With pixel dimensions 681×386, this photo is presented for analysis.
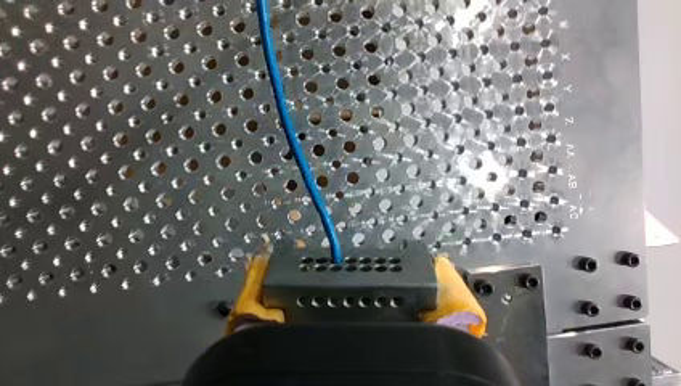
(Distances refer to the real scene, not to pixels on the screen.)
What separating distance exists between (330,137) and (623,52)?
196 millimetres

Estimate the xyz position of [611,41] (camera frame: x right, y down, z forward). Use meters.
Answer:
(0.171, -0.105, 0.309)

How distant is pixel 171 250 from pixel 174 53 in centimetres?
12.1

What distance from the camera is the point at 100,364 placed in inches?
12.35

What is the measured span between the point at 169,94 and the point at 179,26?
41 mm

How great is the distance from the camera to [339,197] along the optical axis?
31.3 cm

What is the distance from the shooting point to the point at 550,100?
31.1 centimetres

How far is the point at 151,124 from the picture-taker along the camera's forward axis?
29.9 centimetres

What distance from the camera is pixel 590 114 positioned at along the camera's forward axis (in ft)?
1.03

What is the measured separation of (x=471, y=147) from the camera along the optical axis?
312 millimetres

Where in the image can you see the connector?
(350,279)

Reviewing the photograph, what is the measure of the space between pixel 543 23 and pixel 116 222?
0.975ft

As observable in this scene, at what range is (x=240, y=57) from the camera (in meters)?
0.30

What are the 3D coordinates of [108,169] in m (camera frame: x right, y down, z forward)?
(-0.145, -0.023, 0.301)

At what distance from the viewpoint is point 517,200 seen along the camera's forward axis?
31.7cm
